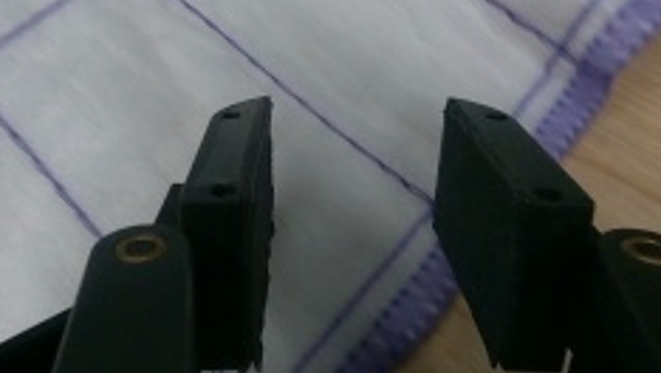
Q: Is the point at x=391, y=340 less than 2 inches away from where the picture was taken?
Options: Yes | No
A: No
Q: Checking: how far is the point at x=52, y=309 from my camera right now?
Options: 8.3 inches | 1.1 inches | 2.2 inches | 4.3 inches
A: 4.3 inches
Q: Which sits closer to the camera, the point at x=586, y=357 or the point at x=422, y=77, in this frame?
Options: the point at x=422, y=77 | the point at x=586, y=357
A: the point at x=586, y=357
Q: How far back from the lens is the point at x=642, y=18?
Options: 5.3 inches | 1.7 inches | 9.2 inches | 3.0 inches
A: 5.3 inches
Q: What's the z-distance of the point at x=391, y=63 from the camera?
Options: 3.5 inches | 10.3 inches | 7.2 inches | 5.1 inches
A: 5.1 inches
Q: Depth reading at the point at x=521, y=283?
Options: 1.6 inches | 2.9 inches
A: 2.9 inches
